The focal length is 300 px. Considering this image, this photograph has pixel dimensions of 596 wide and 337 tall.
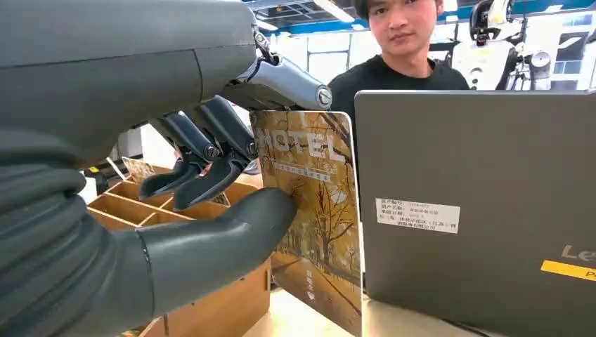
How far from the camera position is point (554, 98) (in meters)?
0.171

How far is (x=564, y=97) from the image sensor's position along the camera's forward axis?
0.556 ft

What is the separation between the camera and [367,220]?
290mm

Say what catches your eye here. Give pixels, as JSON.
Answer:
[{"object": "grey laptop", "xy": [478, 210]}, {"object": "yellow hotel card", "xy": [313, 210]}]
